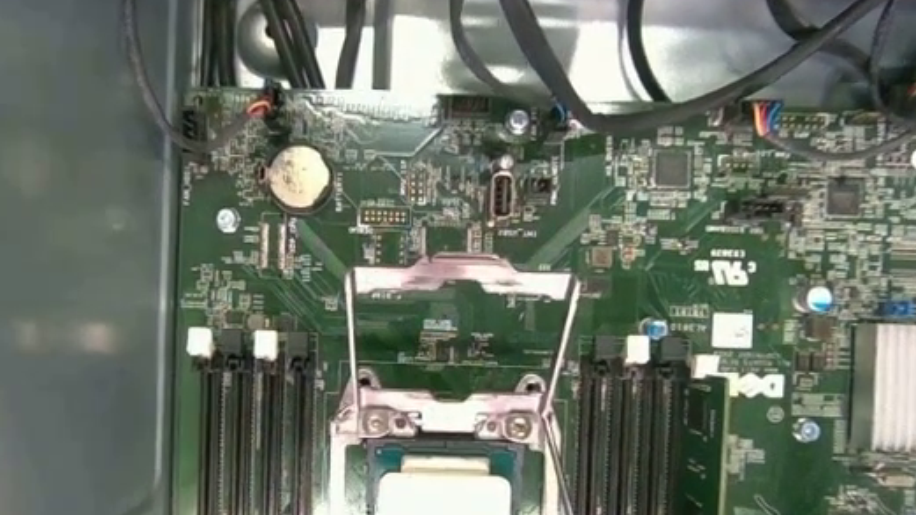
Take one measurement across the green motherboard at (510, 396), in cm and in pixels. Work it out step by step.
Physical size ≈ 22.8 cm
Opposite edges: (174, 396), (850, 396)
Apparent size = 850 - 174 = 676 px
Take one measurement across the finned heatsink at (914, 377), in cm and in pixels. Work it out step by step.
Physical size ≈ 4.1 cm
Opposite edges: (914, 326), (914, 450)
Apparent size = 450 - 326 = 124 px
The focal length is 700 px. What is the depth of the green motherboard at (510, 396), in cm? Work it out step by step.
Distance from the camera = focal length · physical size / apparent size = 700 · 22.8 / 676 = 23.6 cm
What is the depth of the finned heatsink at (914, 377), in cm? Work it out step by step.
Distance from the camera = focal length · physical size / apparent size = 700 · 4.1 / 124 = 23.1 cm
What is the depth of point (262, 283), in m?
0.23
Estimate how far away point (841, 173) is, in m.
0.23
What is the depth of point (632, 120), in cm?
22.2
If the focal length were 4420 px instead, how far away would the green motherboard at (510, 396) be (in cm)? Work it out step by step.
Distance from the camera = focal length · physical size / apparent size = 4420 · 22.8 / 676 = 149.1 cm
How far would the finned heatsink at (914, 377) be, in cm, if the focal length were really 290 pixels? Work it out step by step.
Distance from the camera = focal length · physical size / apparent size = 290 · 4.1 / 124 = 9.6 cm
